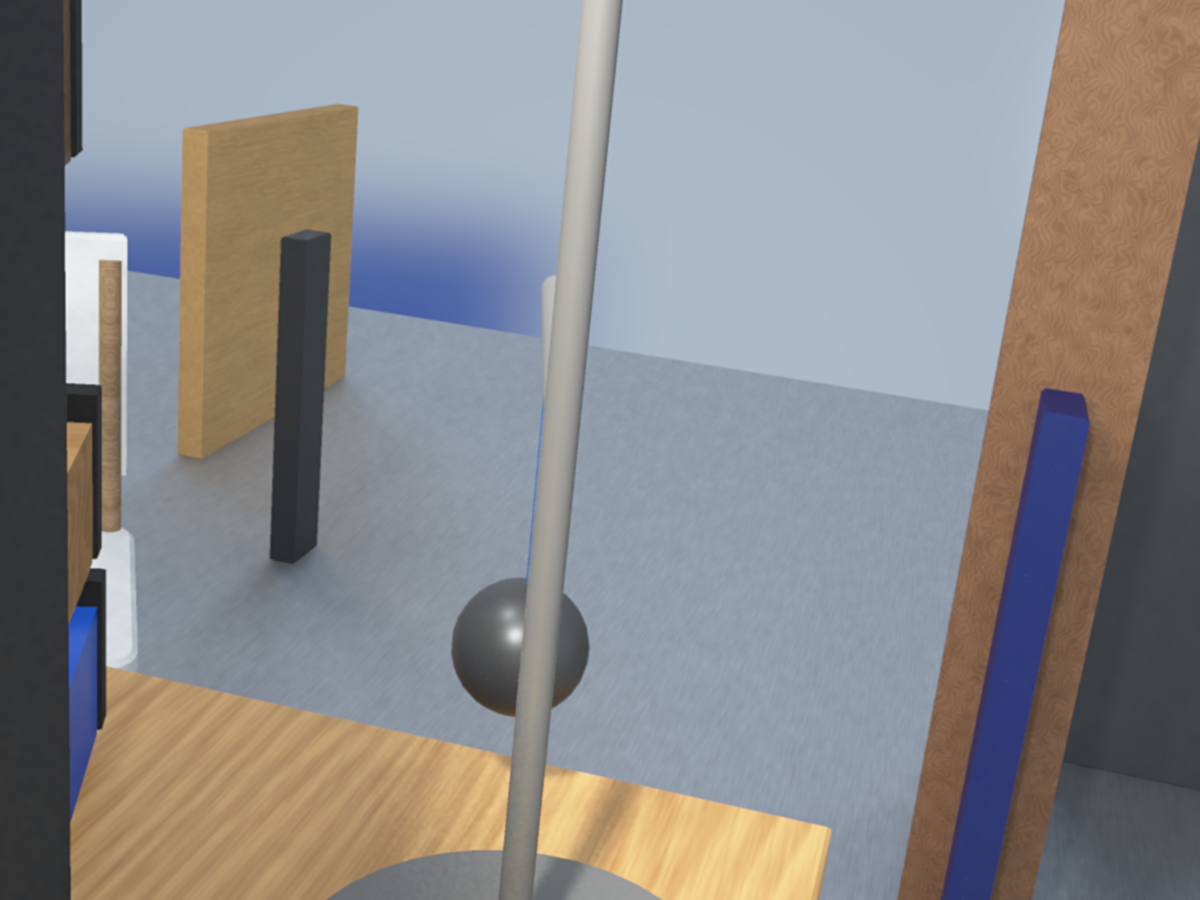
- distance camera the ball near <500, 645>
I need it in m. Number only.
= 0.57
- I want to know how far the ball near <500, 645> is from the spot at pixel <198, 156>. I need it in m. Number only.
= 3.08
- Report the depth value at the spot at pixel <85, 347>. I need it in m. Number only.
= 1.92
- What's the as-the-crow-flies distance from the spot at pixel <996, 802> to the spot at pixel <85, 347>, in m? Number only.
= 1.22
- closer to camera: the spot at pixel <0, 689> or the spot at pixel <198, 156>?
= spot at pixel <0, 689>
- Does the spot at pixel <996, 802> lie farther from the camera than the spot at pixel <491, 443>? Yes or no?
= no
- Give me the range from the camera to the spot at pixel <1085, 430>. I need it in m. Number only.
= 1.45
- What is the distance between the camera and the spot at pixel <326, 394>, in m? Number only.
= 4.26
